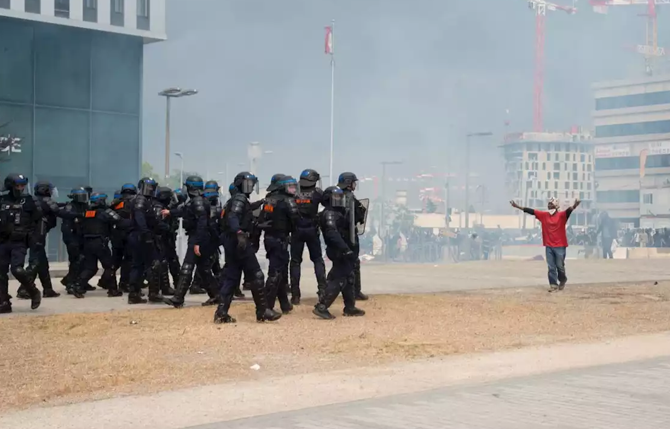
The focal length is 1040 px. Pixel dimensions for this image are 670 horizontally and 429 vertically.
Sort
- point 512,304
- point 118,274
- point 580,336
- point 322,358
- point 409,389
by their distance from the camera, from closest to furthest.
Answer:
point 409,389 < point 322,358 < point 580,336 < point 512,304 < point 118,274

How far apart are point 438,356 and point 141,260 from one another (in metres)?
6.00

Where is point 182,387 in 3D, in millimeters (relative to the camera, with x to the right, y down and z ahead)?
(-1217, 1384, 8294)

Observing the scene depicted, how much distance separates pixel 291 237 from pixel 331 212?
1351 mm

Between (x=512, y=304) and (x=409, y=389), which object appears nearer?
(x=409, y=389)

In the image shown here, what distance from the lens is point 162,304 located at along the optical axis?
14.6 metres

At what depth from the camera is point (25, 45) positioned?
3469cm

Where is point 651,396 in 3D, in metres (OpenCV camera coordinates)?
(2.37, 1.36, 7.70)

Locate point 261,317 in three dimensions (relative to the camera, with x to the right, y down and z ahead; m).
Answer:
(-0.88, 1.23, 12.38)

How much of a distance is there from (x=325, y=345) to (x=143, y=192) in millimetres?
5272

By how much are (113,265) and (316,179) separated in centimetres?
415

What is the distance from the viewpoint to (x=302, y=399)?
304 inches

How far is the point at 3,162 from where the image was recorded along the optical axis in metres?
33.6

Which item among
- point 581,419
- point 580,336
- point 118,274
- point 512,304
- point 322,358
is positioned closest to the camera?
point 581,419

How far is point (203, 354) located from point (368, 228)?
57.5 metres

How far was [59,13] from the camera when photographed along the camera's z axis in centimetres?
3543

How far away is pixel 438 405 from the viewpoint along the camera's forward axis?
7.31m

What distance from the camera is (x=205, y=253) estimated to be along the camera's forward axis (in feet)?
46.7

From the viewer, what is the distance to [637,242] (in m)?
53.4

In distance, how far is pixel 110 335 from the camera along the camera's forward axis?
37.2 feet

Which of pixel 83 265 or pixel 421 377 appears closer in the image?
pixel 421 377

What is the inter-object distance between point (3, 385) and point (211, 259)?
21.5 ft

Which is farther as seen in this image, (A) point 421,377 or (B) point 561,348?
(B) point 561,348
